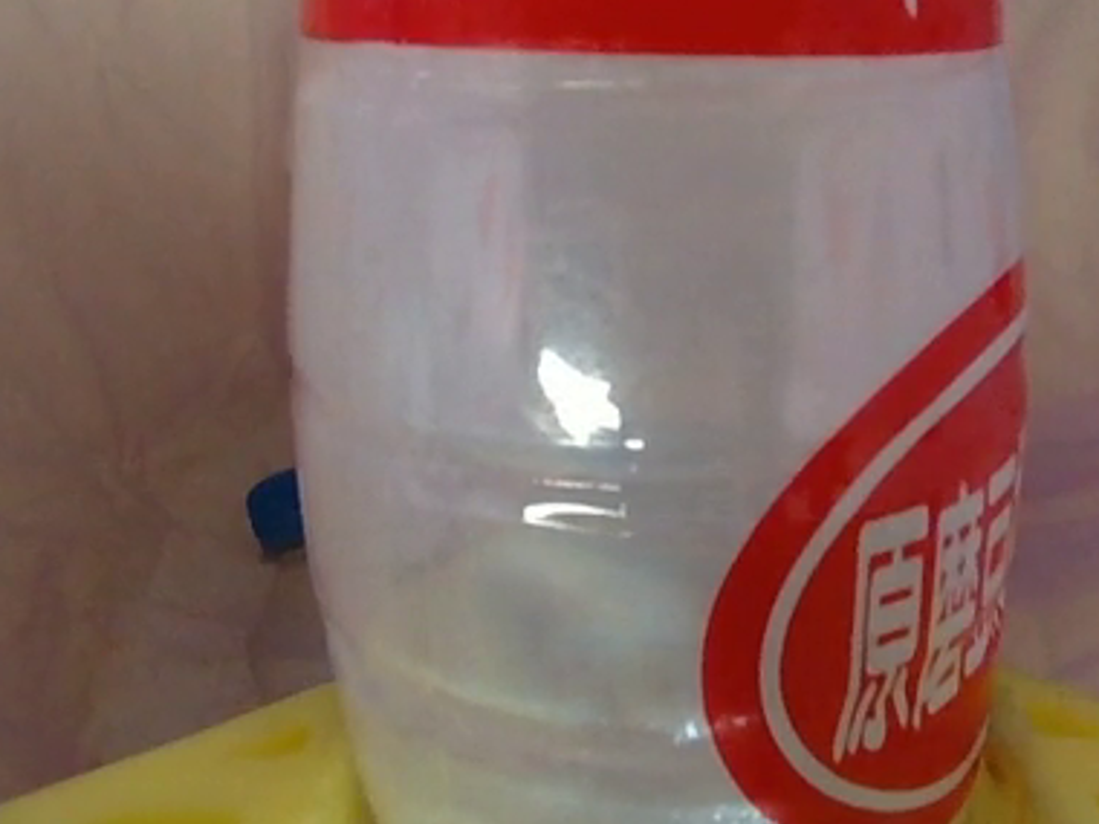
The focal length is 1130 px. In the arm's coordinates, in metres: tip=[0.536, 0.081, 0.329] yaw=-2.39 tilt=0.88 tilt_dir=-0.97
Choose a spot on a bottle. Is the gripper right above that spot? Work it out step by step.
Bottle: pixel (640, 319)
Going straight down, the gripper lands at: (668, 729)
Offset right in the image ≈ -0.008 m
Offset up in the image ≈ 0.019 m
Image right, in the arm's axes = (cos(yaw), sin(yaw)) = (cos(-2.39), sin(-2.39)) = (-0.731, -0.683)
Image up, in the arm's axes = (-sin(yaw), cos(yaw)) = (0.683, -0.731)
Move = offset right × image right + offset up × image up = -0.008 × (-0.731, -0.683) + 0.019 × (0.683, -0.731) = (0.019, -0.008) m
New position = tip + move = (0.536, 0.081) + (0.019, -0.008) = (0.555, 0.073) m
Length of the move = √(0.019² + (-0.008)²) = 0.021 m
Lined up (within 0.02 m)? 0.021 ≥ 0.02, so no
